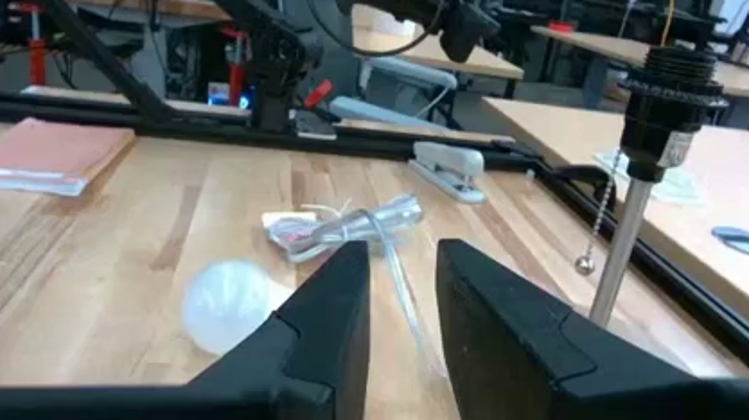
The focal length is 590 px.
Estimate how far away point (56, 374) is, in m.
0.324
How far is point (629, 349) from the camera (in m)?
0.066
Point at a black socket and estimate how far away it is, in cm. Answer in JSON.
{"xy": [676, 90], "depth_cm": 28.4}
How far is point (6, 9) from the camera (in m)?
1.980
